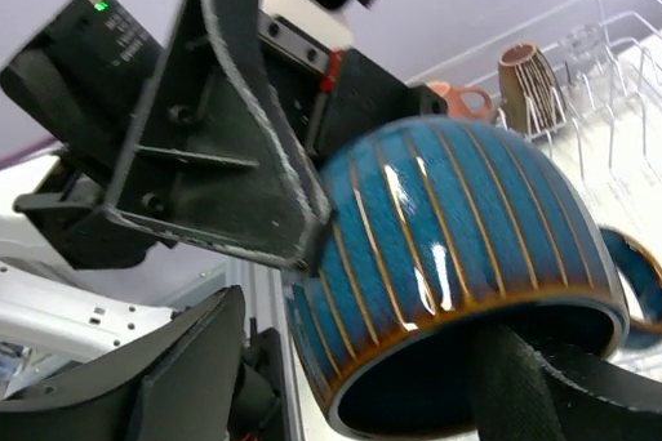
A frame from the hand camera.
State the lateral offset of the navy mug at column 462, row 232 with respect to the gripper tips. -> right: 25 millimeters
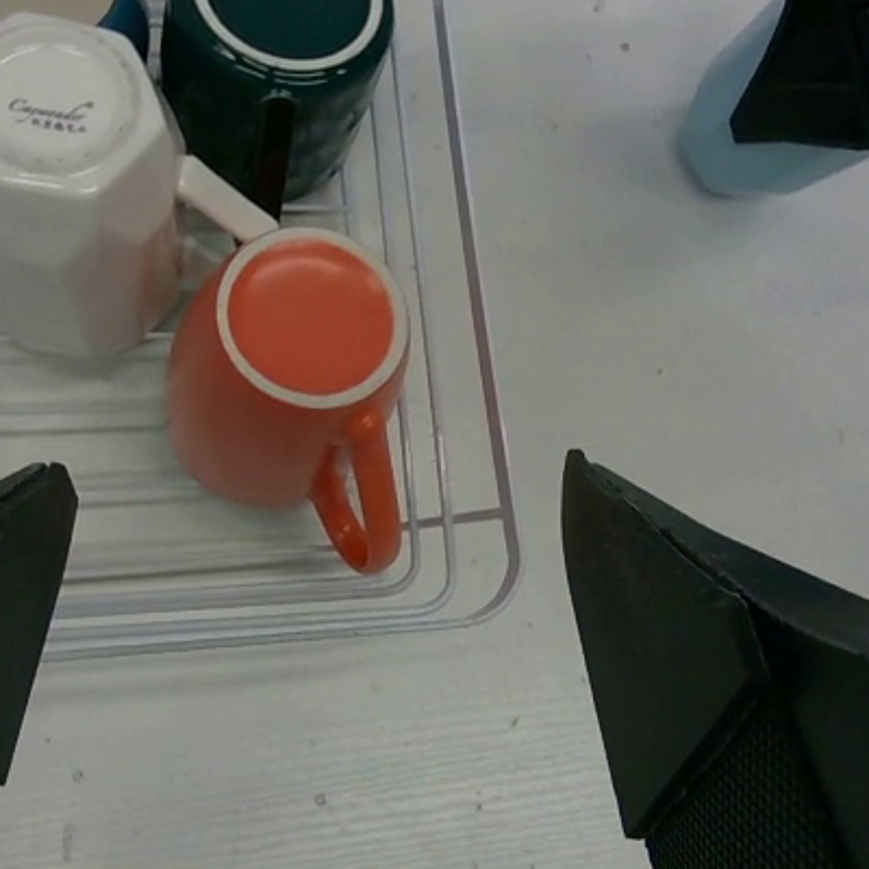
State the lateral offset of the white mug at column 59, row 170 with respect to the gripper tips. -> left: 72 millimeters
